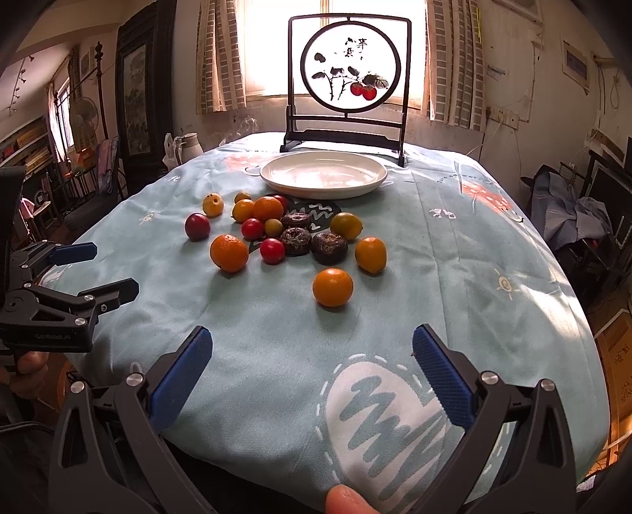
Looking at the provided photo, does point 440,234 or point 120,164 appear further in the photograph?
point 120,164

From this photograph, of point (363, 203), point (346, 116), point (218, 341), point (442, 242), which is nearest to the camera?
point (218, 341)

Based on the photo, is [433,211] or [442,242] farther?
[433,211]

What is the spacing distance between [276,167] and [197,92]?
3.742 ft

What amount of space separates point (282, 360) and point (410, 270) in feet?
0.580

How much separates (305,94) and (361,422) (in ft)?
4.665

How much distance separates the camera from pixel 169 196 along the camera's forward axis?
0.450 metres

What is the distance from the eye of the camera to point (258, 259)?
0.294m

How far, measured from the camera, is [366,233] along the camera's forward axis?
33.4 cm

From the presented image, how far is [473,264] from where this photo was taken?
10.63 inches

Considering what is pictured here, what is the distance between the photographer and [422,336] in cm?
10.4

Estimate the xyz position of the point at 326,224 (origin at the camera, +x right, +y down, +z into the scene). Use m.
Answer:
(0.019, -0.050, 0.359)

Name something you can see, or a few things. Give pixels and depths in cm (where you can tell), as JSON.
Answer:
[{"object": "fruits", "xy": [292, 233], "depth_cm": 30.6}, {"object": "plate", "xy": [273, 176]}]

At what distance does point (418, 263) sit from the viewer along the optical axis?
278 mm

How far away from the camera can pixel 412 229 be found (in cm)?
33.9

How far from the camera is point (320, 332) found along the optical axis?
210 mm

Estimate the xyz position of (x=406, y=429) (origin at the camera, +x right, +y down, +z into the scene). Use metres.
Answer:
(0.064, 0.117, 0.127)

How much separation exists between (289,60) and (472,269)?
718mm
